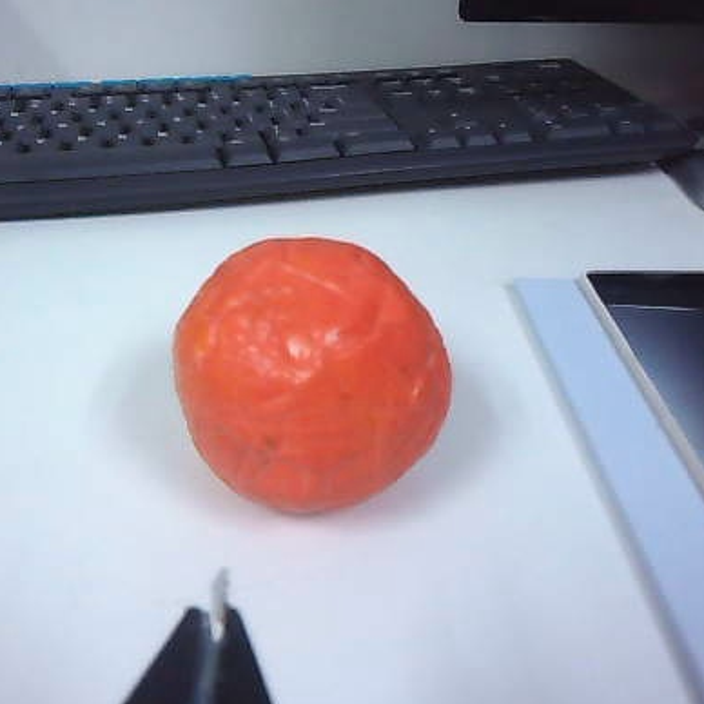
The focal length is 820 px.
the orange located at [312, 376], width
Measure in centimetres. 7.0 cm
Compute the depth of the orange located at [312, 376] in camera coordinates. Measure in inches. 7.7 in
